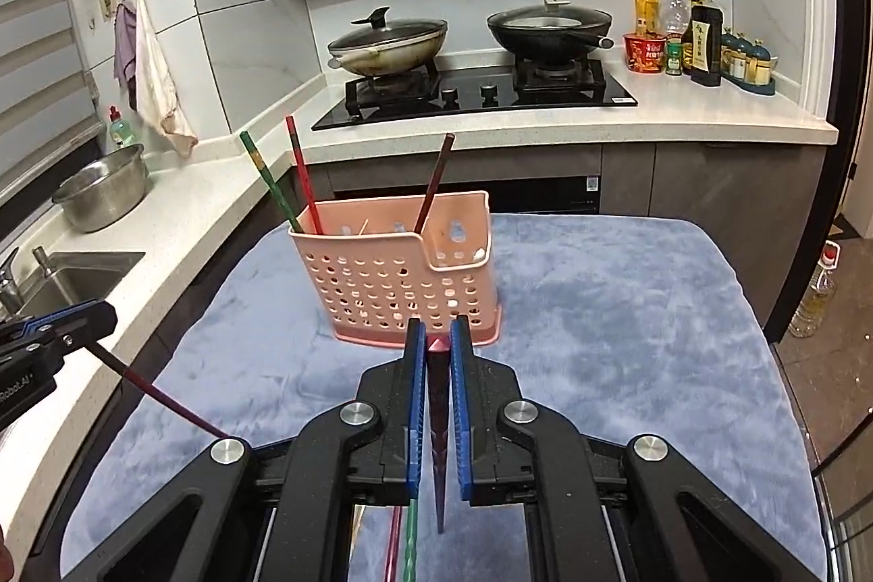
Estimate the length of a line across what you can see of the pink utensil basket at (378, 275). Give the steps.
True span ≈ 15.2 cm
Opposite edges: (390, 197), (400, 345)
Span in pixels = √((400 - 390)² + (345 - 197)²) = 148 px
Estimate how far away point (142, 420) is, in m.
0.363
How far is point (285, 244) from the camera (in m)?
0.644
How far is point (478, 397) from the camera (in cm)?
8.0
